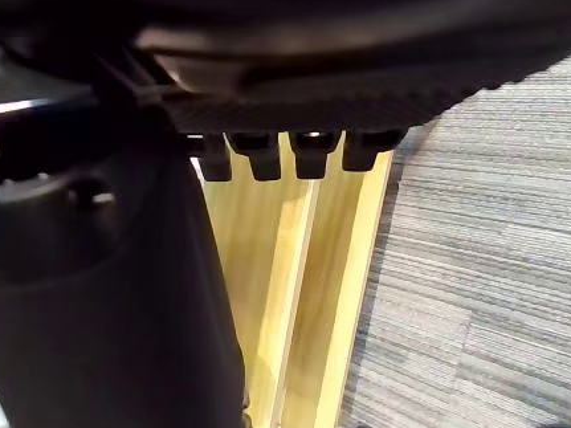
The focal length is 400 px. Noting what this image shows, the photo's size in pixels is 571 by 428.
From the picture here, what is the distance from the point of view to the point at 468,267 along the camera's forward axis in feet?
1.80

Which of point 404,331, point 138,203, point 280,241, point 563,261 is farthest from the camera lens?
point 404,331

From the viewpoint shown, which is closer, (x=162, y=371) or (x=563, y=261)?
(x=162, y=371)

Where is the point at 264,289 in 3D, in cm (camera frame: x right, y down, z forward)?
(-2.0, 7.6, 39.4)

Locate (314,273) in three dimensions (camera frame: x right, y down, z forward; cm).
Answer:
(4.2, 8.2, 54.7)

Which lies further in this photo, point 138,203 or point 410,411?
point 410,411

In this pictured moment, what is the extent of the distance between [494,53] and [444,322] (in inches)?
22.75

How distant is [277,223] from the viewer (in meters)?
0.39

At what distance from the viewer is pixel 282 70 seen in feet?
0.15

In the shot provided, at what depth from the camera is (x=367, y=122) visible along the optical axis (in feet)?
0.22

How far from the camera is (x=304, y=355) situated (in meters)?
0.56

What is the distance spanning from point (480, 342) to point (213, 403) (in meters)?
0.57

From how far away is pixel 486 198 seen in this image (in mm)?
541

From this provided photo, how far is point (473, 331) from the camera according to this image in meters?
0.54

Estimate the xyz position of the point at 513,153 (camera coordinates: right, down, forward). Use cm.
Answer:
(29.4, -7.8, 52.6)

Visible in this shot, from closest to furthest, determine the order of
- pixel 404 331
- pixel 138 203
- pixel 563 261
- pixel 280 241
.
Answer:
pixel 138 203
pixel 280 241
pixel 563 261
pixel 404 331

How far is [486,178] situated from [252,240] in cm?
34.3

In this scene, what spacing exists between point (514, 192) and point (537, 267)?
0.10 metres

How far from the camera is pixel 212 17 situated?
0.04m

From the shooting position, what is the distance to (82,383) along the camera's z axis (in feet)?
0.16

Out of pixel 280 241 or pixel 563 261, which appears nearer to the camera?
pixel 280 241

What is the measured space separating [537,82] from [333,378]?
0.47 metres

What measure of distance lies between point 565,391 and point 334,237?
33.4 centimetres
